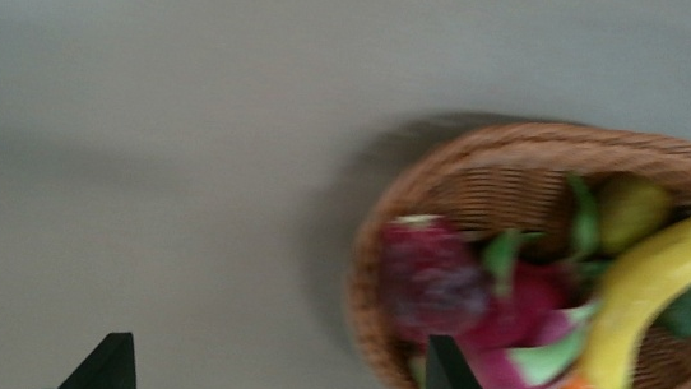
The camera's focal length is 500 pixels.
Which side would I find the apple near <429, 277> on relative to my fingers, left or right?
right
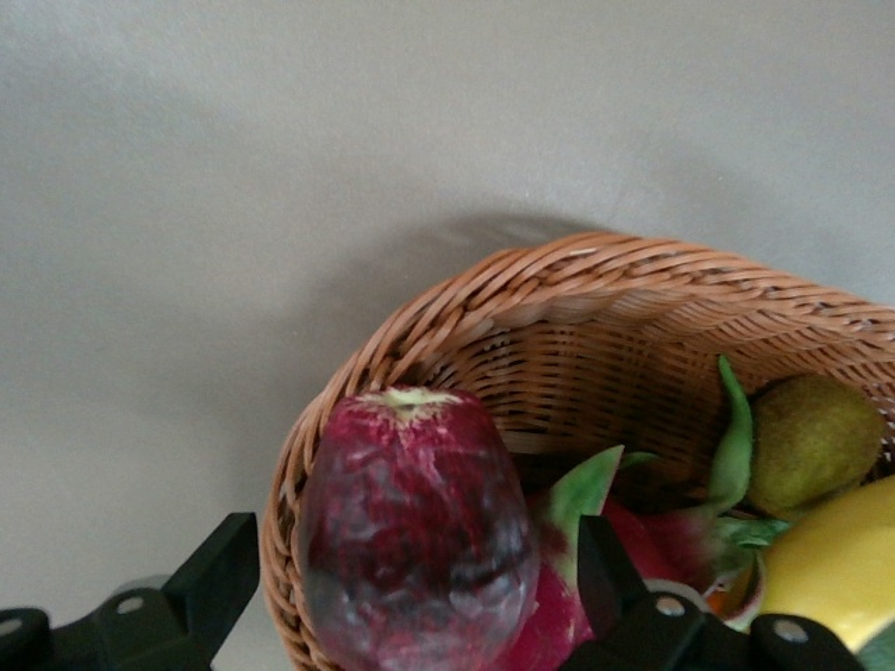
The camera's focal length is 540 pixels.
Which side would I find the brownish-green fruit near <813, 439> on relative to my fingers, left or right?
right
